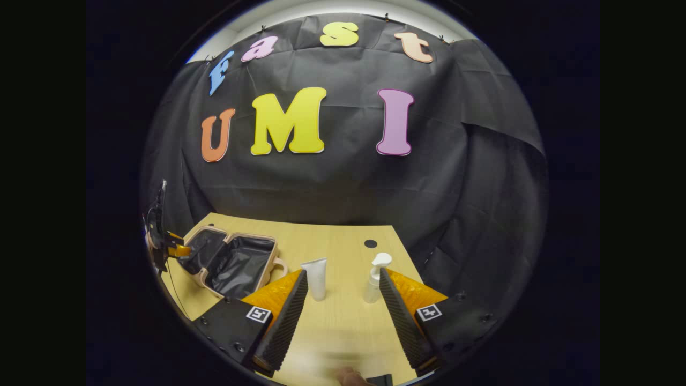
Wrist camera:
[request] Tell me: the spot at 357,316 or the spot at 395,168, which is nearer the camera?
[reply] spot at 357,316
[request] How do the spot at 226,275 and the spot at 469,194 compare, which is closer to the camera?
[reply] spot at 226,275
[request] Tell me the distance from the viewpoint to the spot at 338,136. Answer in metres.
[reply] 0.646
[request] Give me the direct distance from the spot at 482,229 to the spot at 469,194. Answer in metres.
[reply] 0.216
[request] I need to know: is the spot at 461,123 over 2 meters from the camera?
[reply] No
[request] Can you tell how far the spot at 482,229 is from the camera, in metres?
[reply] 0.666
[request] Roughly how far is the spot at 226,275 from the spot at 395,168 in the actual scene, in metres?
[reply] 0.789
